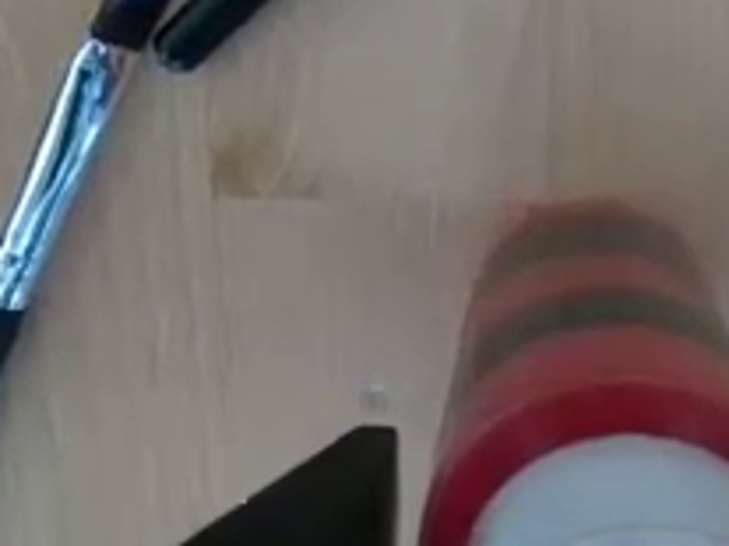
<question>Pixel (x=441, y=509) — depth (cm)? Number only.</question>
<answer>9.1</answer>
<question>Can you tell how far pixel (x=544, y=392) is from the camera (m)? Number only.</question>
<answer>0.091</answer>
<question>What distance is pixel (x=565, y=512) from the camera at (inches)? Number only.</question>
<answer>2.9</answer>
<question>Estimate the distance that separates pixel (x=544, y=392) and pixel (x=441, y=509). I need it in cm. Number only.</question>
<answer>1.2</answer>
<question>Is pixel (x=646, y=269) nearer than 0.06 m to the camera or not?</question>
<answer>no</answer>
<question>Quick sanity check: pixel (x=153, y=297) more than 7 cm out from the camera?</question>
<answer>yes</answer>
